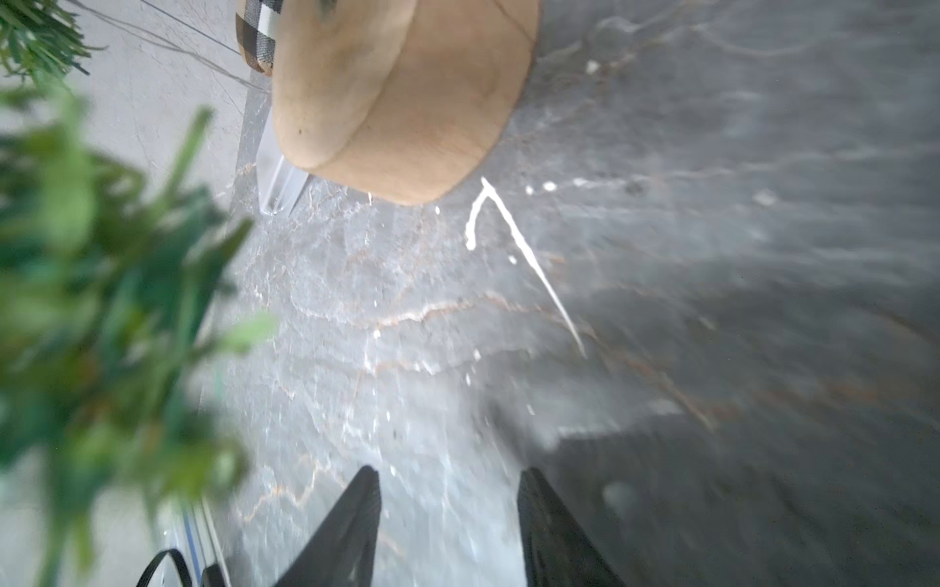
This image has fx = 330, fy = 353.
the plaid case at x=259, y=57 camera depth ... 241 mm
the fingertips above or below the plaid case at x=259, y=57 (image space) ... below
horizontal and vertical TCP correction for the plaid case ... left by 144 mm; up by 125 mm
